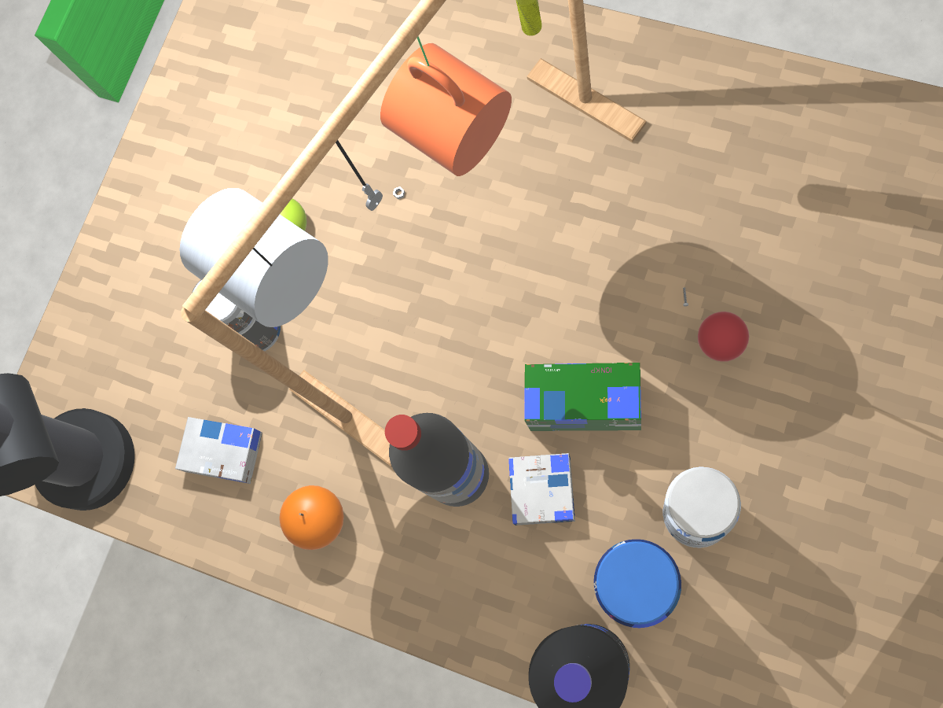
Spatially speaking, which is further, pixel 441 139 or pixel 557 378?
pixel 557 378

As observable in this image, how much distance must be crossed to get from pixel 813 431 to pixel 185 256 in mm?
704

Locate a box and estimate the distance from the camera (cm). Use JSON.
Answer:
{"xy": [541, 489], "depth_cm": 118.3}

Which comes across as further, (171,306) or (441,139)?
(171,306)

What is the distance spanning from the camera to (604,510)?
119.4 centimetres

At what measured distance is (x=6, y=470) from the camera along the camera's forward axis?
3.540 feet

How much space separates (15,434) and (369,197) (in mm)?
455

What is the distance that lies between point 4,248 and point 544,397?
60.47 inches

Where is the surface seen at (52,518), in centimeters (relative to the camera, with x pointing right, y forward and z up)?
(-82.4, 207.0, -32.4)

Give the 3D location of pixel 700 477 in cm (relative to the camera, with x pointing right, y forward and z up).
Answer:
(23.1, 106.0, -12.4)

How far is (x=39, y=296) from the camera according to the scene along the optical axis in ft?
7.19

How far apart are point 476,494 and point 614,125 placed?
480 millimetres

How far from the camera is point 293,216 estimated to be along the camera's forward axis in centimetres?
128.7

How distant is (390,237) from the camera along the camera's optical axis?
1314 millimetres

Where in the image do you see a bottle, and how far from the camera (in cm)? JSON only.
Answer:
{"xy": [436, 459], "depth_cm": 101.1}

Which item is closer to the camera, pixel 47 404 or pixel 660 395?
pixel 660 395

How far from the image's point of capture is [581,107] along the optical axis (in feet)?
4.28

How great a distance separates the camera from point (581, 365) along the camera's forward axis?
3.826 ft

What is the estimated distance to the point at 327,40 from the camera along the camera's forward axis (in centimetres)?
139.5
